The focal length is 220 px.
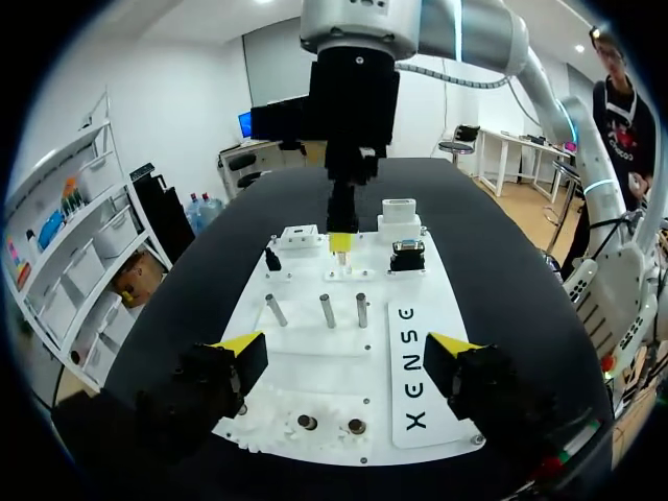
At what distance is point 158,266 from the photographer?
122.1 centimetres

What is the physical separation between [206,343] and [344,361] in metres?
0.164

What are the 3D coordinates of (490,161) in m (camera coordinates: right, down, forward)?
(1.885, -1.215, 2.198)

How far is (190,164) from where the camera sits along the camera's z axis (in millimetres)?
1765

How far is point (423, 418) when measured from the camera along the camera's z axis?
125mm

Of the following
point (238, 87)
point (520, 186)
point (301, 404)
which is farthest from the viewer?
point (520, 186)

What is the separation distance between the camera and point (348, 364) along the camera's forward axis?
17.3 centimetres

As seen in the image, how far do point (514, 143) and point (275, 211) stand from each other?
10.409 feet

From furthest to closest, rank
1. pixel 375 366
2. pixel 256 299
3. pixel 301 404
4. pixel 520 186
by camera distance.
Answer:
1. pixel 520 186
2. pixel 256 299
3. pixel 375 366
4. pixel 301 404

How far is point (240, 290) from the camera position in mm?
272

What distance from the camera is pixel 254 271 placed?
29.3 cm

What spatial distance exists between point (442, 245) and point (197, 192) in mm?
2472

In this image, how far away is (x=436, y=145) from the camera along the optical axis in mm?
2584

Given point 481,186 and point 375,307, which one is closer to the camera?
point 375,307

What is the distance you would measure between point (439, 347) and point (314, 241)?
25.2cm

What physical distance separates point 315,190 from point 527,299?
1.631 ft

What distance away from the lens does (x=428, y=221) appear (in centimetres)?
35.3

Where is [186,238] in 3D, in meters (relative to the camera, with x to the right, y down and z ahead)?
(-1.305, -0.138, 1.476)

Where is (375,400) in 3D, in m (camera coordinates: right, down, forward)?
(0.024, 0.114, 0.144)

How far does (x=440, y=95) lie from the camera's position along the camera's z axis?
2.154m

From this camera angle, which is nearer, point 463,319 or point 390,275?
point 463,319

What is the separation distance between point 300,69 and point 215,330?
11.157 feet

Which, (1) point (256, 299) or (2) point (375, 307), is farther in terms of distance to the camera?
(1) point (256, 299)
